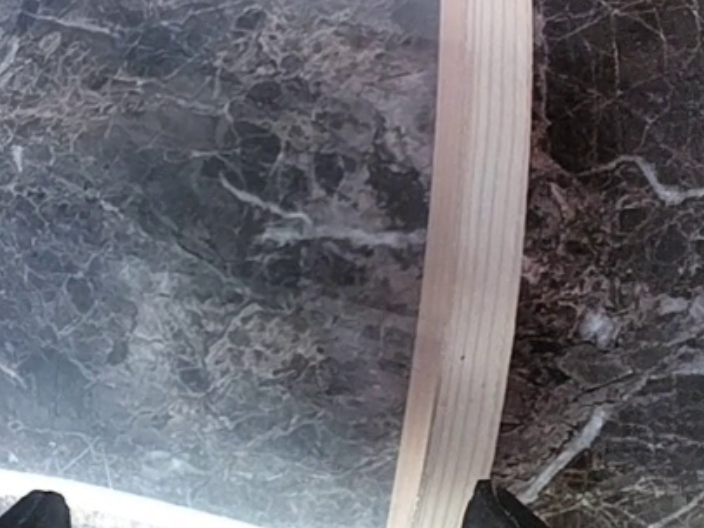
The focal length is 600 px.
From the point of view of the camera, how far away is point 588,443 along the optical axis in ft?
0.438

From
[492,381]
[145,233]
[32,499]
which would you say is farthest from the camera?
[145,233]

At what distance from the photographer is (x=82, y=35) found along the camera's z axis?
154 mm

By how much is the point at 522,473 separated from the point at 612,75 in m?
0.097

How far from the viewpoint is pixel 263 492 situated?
0.147m

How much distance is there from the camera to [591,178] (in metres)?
0.132

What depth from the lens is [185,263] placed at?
14.9cm

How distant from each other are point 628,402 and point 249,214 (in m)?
0.104

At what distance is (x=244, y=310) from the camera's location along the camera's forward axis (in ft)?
0.482

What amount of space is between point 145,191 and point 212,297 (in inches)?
1.35

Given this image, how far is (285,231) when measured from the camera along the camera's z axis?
0.475 feet

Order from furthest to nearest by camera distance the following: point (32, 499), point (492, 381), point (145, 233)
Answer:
point (145, 233) > point (492, 381) > point (32, 499)

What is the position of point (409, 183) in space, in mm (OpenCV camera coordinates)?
(14, -19, 140)

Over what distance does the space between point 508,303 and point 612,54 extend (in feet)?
0.214

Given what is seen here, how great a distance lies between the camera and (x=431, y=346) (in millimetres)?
139

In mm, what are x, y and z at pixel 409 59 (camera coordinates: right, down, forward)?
(15, -49, 139)

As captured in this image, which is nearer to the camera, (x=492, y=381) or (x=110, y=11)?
(x=492, y=381)

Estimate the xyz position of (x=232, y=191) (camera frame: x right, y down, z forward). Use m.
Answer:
(-0.030, -0.018, 0.147)

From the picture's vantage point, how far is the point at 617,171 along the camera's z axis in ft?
0.431

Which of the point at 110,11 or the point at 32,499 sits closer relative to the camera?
the point at 32,499

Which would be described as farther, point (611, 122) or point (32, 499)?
point (611, 122)

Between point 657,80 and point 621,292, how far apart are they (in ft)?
0.169
